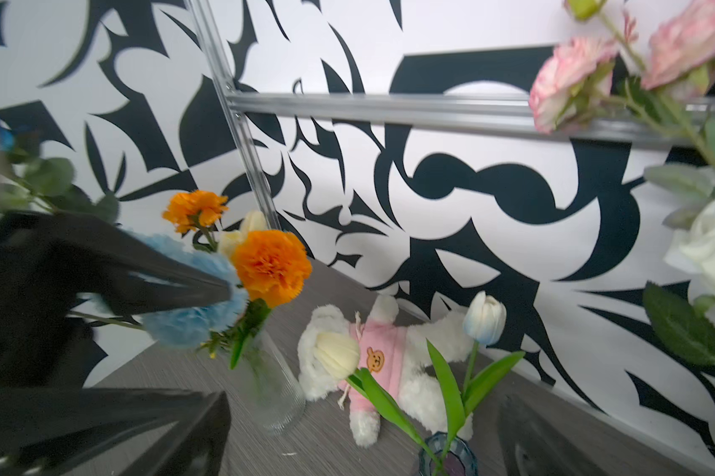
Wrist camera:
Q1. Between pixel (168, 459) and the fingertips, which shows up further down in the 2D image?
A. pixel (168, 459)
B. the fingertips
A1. A

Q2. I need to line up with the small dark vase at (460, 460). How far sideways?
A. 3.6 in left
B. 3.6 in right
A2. B

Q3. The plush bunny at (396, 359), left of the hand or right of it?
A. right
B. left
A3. A

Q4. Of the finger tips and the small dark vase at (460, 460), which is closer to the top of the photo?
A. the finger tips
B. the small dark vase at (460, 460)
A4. A

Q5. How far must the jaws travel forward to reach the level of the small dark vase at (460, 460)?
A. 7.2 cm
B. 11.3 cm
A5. B

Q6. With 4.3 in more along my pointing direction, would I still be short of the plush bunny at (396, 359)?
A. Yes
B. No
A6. A

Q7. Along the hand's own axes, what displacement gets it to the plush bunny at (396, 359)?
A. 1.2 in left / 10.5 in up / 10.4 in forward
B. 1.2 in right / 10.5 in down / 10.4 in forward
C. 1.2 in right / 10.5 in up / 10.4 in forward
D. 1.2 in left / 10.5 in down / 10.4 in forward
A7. B

